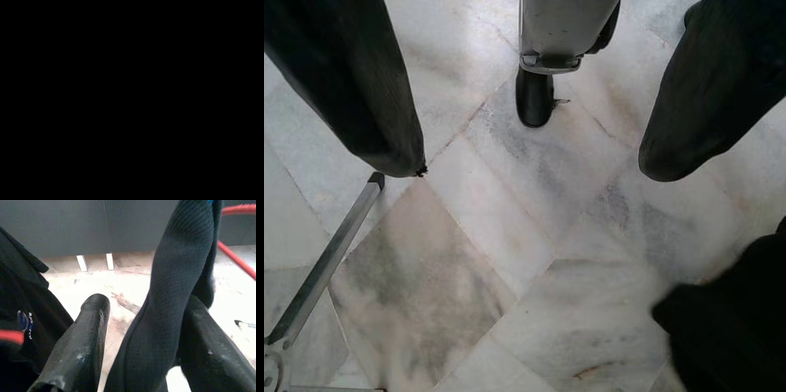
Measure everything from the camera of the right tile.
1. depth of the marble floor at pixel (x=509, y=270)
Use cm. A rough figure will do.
62 centimetres
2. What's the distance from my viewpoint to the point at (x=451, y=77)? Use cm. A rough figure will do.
59 centimetres
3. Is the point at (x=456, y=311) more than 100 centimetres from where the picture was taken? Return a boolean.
false
